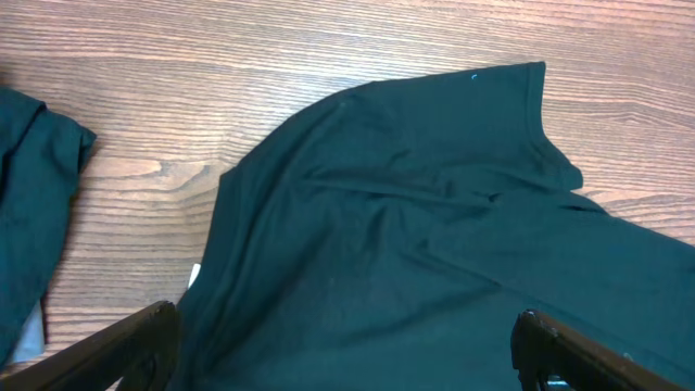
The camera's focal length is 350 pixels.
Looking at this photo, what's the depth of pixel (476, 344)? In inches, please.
Maybe 13.4 inches.

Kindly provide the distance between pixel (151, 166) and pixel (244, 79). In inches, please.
Straight line: 4.3 inches.

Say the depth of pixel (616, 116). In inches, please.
Approximately 15.4 inches.

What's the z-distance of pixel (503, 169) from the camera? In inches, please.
Pixel (503, 169) sits about 14.0 inches away.

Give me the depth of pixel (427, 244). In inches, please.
About 13.3 inches from the camera.

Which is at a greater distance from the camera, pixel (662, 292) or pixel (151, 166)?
Pixel (662, 292) is further.

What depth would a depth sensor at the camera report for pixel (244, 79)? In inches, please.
The depth is 12.4 inches.

